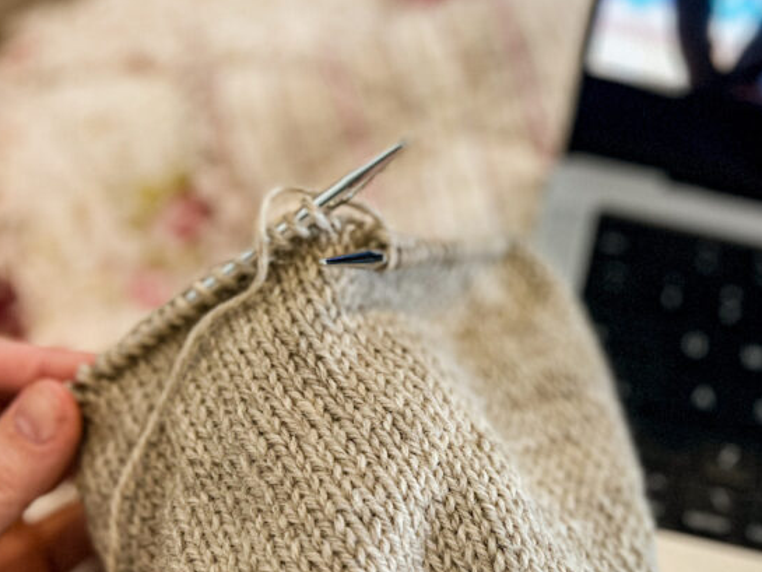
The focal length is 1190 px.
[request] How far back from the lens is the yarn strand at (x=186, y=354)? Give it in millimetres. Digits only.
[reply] 297
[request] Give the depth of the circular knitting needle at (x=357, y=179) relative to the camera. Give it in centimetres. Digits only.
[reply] 30.0
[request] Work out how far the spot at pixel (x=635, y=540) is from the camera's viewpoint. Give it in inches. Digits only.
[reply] 12.6
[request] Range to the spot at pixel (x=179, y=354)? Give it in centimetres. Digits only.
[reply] 30.1
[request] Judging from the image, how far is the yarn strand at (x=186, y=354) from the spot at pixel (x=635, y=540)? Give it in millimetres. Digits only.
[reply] 127
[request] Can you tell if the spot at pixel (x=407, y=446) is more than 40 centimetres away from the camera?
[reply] No
